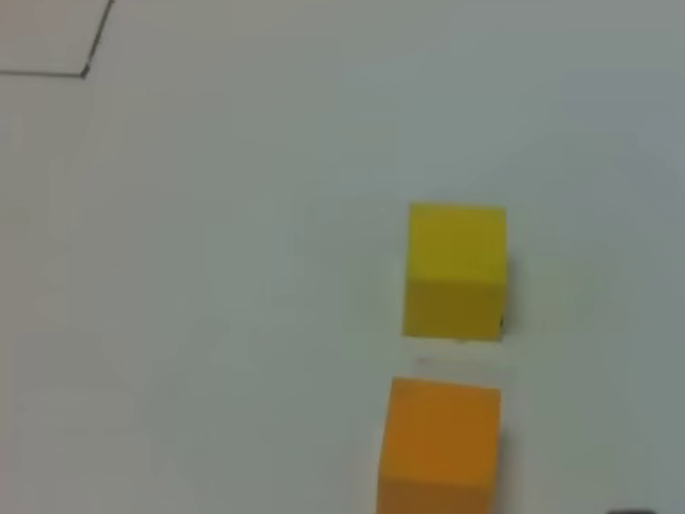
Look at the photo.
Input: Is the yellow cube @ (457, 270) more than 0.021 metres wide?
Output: yes
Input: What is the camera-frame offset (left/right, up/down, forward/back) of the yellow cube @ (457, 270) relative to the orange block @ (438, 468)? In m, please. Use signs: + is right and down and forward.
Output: 0.007, -0.070, 0.054
